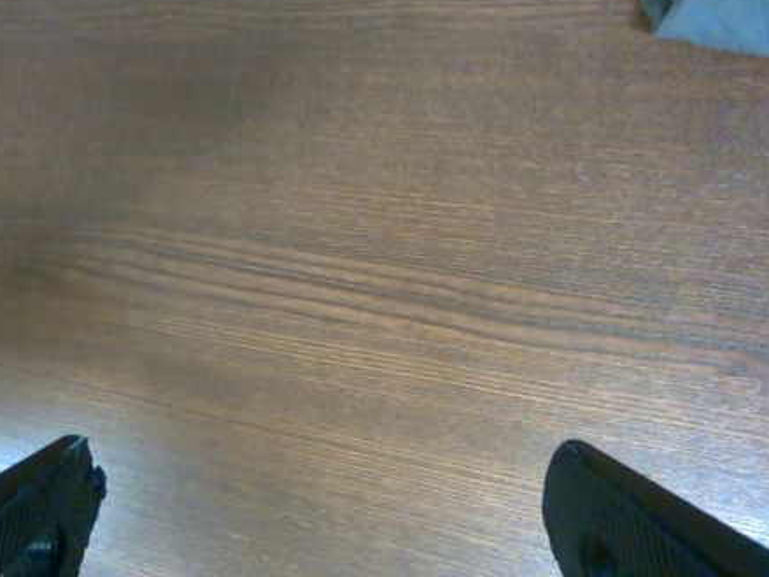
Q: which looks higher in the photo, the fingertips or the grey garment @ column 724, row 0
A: the grey garment @ column 724, row 0
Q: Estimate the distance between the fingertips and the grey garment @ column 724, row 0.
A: 0.289m
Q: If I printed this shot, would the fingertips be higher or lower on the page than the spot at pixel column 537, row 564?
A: higher
